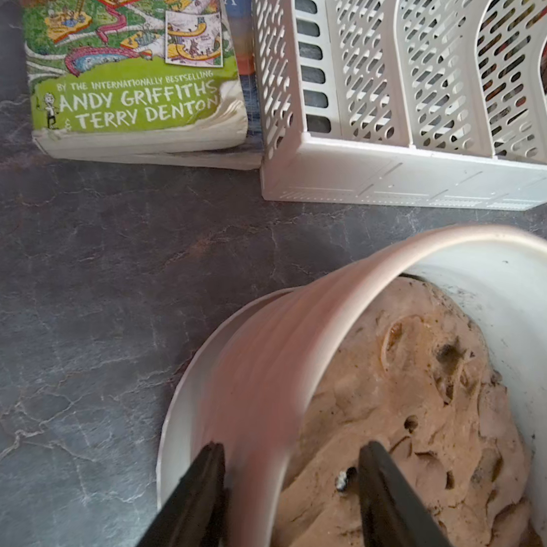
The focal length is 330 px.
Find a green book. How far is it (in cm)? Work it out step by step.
Position in the image: (135, 91)
Edges: (28, 73), (235, 54)
Span in pixels = √((235 − 28)² + (73 − 54)²) = 208 px
Actual span ≈ 12.8 cm
Distance from the camera = focal length × actual span ÷ span in pixels = 330 × 12.8 ÷ 208 = 20.3 cm
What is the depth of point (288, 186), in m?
0.258
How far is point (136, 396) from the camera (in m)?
0.223
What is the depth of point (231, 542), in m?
0.075
